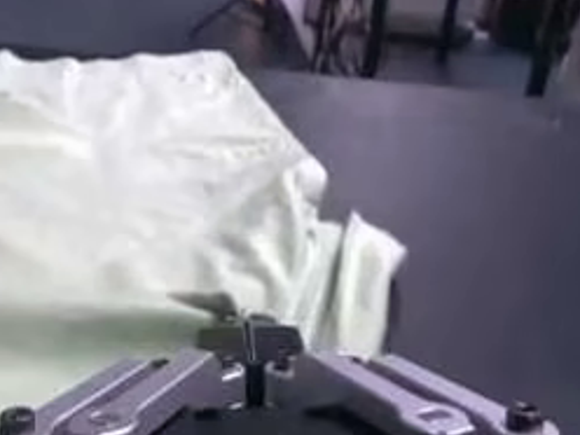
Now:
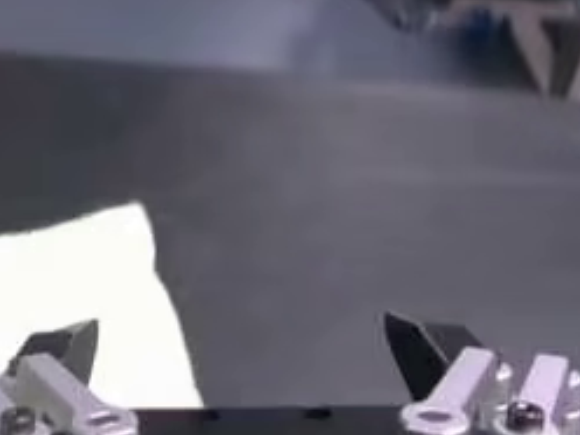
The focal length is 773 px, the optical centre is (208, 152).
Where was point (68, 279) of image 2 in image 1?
[104, 136]
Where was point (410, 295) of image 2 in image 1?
[346, 159]
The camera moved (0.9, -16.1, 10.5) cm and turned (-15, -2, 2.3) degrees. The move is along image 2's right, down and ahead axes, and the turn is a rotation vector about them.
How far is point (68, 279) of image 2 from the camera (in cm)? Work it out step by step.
Same point in image 1: (104, 136)
Lens distortion: small
With the camera's turn undone = (104, 136) rotated by (15, 2, -2.3) degrees = (123, -68)
Shift in y = -68 - 279 = -347 px
Pixels from centre = -68 - 152 = -220 px
Depth = (focal length * move down - pixels from centre * move ahead) / shift = (773 * (-16.1) - (-220) * 10.5) / (-347) = (-12445.3 - (-2310)) / (-347) = -10135.3 / (-347) = 29.2 cm
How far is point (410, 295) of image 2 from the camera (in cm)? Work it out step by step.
Same point in image 1: (346, 159)
Lens distortion: small
With the camera's turn undone = (346, 159) rotated by (15, 2, -2.3) degrees = (375, -55)
Shift in y = -55 - 295 = -350 px
Pixels from centre = -55 - 152 = -207 px
Depth = (focal length * move down - pixels from centre * move ahead) / shift = (773 * (-16.1) - (-207) * 10.5) / (-350) = (-12445.3 - (-2173.5)) / (-350) = -10271.8 / (-350) = 29.3 cm
